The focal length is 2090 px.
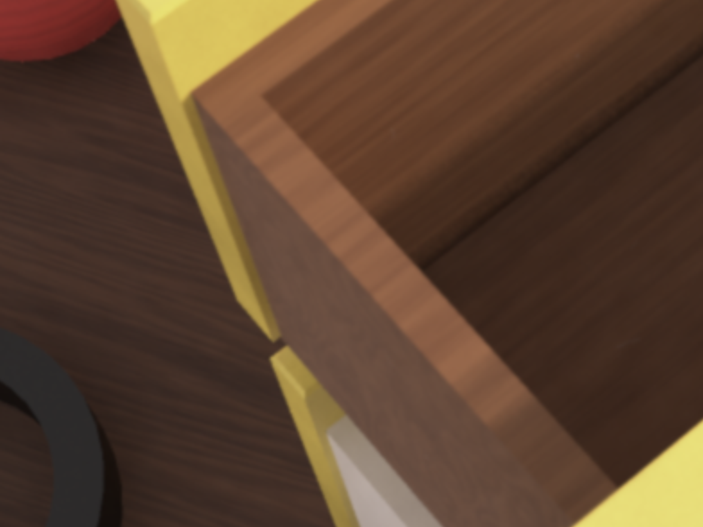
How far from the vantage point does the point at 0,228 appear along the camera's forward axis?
2.029ft

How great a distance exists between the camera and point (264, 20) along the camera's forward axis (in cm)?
32.8

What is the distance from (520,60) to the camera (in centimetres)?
37.9

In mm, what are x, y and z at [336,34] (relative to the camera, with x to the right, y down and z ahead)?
(-2, -36, 331)

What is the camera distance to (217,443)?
1.910 feet

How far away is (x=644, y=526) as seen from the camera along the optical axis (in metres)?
0.250

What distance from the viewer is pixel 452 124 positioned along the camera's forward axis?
0.380 m

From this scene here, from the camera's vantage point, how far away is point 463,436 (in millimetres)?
321

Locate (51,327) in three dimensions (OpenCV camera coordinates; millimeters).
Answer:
(-86, 18, 603)

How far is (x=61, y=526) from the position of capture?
0.552 meters

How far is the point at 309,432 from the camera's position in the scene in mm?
464
